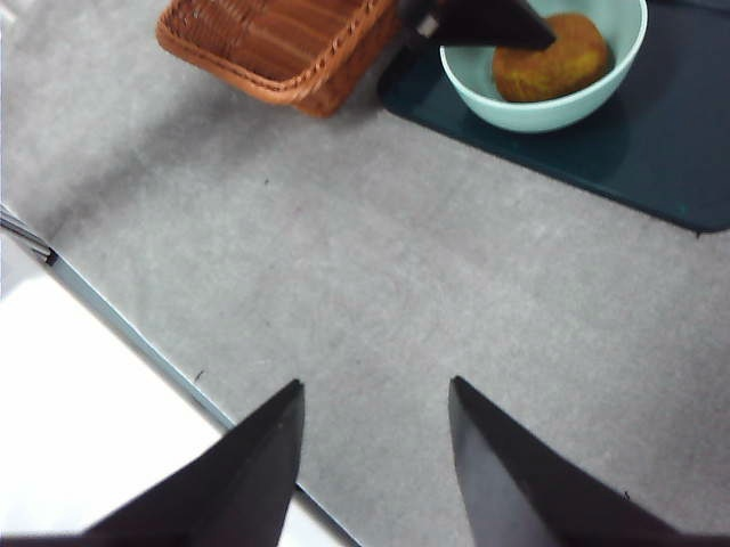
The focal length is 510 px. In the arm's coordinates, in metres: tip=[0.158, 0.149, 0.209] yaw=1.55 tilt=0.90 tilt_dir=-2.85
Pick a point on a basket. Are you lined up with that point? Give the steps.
Basket: at (280, 47)
Going straight down, the gripper lands at: (494, 474)
Gap right in the image ~ -0.148 m
Gap up in the image ~ 0.353 m
Image right, in the arm's axes = (cos(yaw), sin(yaw)) = (cos(1.55), sin(1.55)) = (0.021, 1.000)
Image up, in the arm's axes = (-sin(yaw), cos(yaw)) = (-1.000, 0.021)
Move = gap right * image right + gap up * image up = -0.148 * (0.021, 1.000) + 0.353 * (-1.000, 0.021) = (-0.356, -0.141) m
Target = tip + move = (0.158, 0.149) + (-0.356, -0.141) = (-0.198, 0.008) m
Distance to move = sqrt((-0.356)**2 + (-0.141)**2) = 0.383 m
Lined up (within 0.02 m)? 0.383 >= 0.02, so no
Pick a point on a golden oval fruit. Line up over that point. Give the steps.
Golden oval fruit: at (553, 59)
Going straight down, the gripper lands at: (494, 474)
Gap right in the image ~ 0.066 m
Gap up in the image ~ 0.231 m
Image right, in the arm's axes = (cos(yaw), sin(yaw)) = (cos(1.55), sin(1.55)) = (0.021, 1.000)
Image up, in the arm's axes = (-sin(yaw), cos(yaw)) = (-1.000, 0.021)
Move = gap right * image right + gap up * image up = 0.066 * (0.021, 1.000) + 0.231 * (-1.000, 0.021) = (-0.230, 0.071) m
Target = tip + move = (0.158, 0.149) + (-0.230, 0.071) = (-0.072, 0.220) m
Distance to move = sqrt((-0.230)**2 + 0.071**2) = 0.241 m
Lined up before the move (within 0.02 m)? 0.241 >= 0.02, so no
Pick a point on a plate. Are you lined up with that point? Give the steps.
Plate: at (650, 149)
Going straight down, the gripper lands at: (494, 474)
Gap right in the image ~ 0.114 m
Gap up in the image ~ 0.185 m
Image right, in the arm's axes = (cos(yaw), sin(yaw)) = (cos(1.55), sin(1.55)) = (0.021, 1.000)
Image up, in the arm's axes = (-sin(yaw), cos(yaw)) = (-1.000, 0.021)
Move = gap right * image right + gap up * image up = 0.114 * (0.021, 1.000) + 0.185 * (-1.000, 0.021) = (-0.183, 0.118) m
Target = tip + move = (0.158, 0.149) + (-0.183, 0.118) = (-0.025, 0.267) m
Distance to move = sqrt((-0.183)**2 + 0.118**2) = 0.218 m
Lined up (within 0.02 m)? 0.218 >= 0.02, so no
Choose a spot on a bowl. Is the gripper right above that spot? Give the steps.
Bowl: at (548, 112)
Going straight down, the gripper lands at: (494, 474)
Gap right in the image ~ 0.057 m
Gap up in the image ~ 0.190 m
Image right, in the arm's axes = (cos(yaw), sin(yaw)) = (cos(1.55), sin(1.55)) = (0.021, 1.000)
Image up, in the arm's axes = (-sin(yaw), cos(yaw)) = (-1.000, 0.021)
Move = gap right * image right + gap up * image up = 0.057 * (0.021, 1.000) + 0.190 * (-1.000, 0.021) = (-0.189, 0.061) m
Target = tip + move = (0.158, 0.149) + (-0.189, 0.061) = (-0.031, 0.210) m
Distance to move = sqrt((-0.189)**2 + 0.061**2) = 0.199 m
Lined up (within 0.02 m)? 0.199 >= 0.02, so no
